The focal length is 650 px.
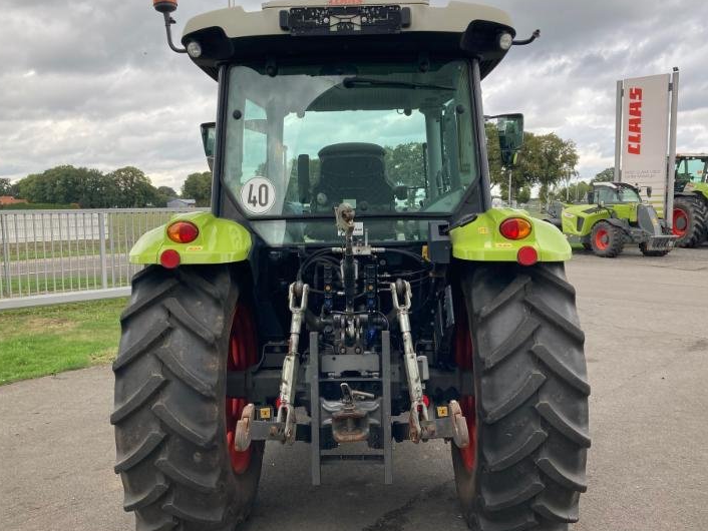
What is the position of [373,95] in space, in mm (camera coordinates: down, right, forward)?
(-879, 101, 3339)

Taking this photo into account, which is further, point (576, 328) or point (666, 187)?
point (666, 187)

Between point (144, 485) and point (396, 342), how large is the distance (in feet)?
4.55

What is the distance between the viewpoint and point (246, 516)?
10.5 feet

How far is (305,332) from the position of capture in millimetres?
3415

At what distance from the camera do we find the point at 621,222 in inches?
709

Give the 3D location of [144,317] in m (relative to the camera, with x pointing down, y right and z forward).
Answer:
(0.22, -0.91, 2.81)

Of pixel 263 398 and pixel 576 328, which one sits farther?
pixel 263 398

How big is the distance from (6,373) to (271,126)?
4.49 m

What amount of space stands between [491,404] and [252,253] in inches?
52.6

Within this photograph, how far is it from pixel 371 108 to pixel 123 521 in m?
2.47

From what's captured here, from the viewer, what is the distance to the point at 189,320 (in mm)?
2761

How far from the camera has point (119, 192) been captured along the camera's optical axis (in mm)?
17995

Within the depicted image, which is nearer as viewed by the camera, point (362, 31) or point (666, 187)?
point (362, 31)

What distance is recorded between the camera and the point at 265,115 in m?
3.38

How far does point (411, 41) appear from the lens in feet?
10.5

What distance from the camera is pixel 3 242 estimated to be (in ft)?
30.7

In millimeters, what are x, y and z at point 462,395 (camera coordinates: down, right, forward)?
(659, 552, 3283)

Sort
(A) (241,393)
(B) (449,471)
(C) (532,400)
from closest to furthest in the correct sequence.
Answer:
(C) (532,400)
(A) (241,393)
(B) (449,471)

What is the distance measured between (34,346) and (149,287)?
5.41 meters

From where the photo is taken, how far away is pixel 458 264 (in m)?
3.25

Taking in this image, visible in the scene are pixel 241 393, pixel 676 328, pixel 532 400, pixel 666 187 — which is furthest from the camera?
pixel 666 187

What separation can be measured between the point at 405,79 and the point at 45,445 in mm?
3442
